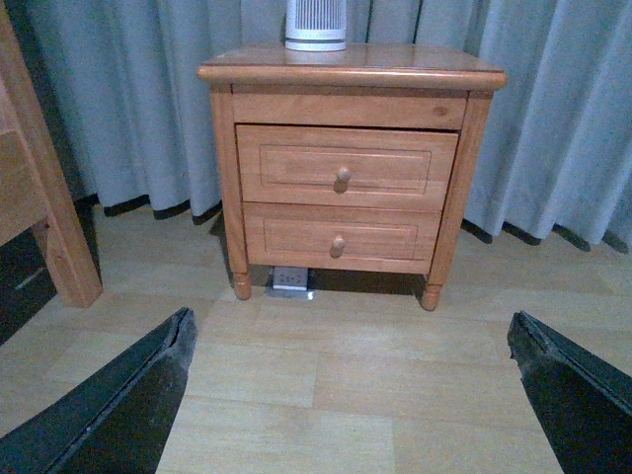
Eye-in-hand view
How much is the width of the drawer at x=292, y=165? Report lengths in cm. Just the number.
14
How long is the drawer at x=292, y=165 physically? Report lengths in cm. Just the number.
36
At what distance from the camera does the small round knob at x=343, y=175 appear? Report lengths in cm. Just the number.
67
